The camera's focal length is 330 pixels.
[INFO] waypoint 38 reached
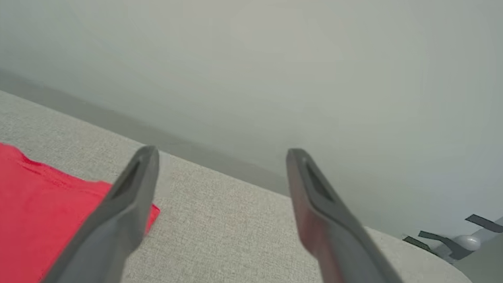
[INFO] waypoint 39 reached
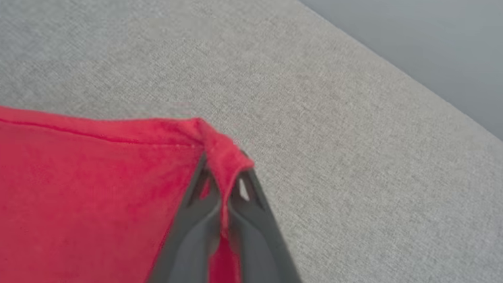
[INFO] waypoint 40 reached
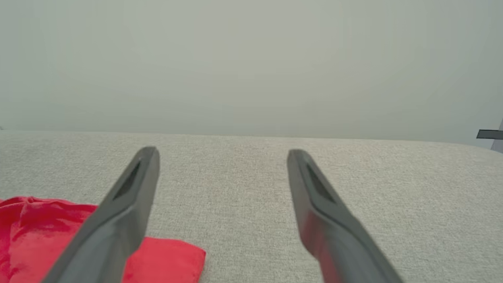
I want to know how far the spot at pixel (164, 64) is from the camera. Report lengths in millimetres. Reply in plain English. 665 millimetres from the camera.
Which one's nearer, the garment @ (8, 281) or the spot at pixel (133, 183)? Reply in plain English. The spot at pixel (133, 183) is closer to the camera.
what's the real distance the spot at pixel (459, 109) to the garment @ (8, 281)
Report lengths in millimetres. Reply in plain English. ~754 millimetres
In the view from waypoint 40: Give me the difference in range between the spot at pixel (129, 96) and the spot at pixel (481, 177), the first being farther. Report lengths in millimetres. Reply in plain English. About 294 millimetres.
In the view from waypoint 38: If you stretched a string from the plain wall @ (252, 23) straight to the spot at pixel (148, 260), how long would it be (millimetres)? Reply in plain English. approx 313 millimetres
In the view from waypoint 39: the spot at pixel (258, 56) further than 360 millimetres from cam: No.
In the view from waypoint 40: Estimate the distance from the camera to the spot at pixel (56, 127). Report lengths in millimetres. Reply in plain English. The spot at pixel (56, 127) sits about 769 millimetres away.
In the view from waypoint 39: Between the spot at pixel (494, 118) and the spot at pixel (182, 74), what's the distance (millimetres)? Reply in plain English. 473 millimetres or so.
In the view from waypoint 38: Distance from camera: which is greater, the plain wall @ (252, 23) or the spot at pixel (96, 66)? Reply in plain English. The farther one is the spot at pixel (96, 66).
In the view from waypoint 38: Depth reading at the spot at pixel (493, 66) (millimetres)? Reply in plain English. Approximately 395 millimetres.
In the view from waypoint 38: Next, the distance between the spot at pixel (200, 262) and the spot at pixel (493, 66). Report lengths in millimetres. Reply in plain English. I get 392 millimetres.
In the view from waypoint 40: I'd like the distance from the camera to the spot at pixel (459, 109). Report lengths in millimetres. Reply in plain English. Somewhere near 672 millimetres.
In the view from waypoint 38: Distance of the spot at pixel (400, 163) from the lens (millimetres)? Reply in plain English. Maybe 534 millimetres.
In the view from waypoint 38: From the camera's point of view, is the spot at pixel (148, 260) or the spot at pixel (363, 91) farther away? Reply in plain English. It's the spot at pixel (363, 91).
